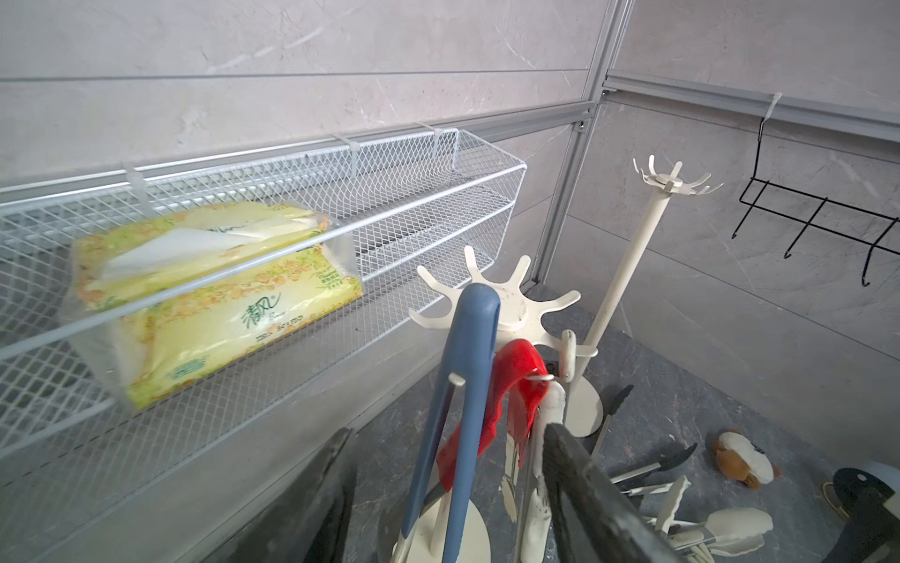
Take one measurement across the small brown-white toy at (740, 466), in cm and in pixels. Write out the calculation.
Real size ≈ 6.5 cm
Opposite edges: (731, 477), (756, 447)
Apparent size = √((756 - 731)² + (477 - 447)²) = 39 px
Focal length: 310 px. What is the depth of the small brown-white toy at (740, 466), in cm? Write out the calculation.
Depth = focal length × real size / apparent size = 310 × 6.5 / 39 = 51.7 cm
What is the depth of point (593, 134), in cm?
68.6
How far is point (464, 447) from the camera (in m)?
0.148
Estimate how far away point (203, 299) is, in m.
0.162
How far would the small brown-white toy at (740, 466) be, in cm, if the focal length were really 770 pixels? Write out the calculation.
Depth = focal length × real size / apparent size = 770 × 6.5 / 39 = 128.3 cm
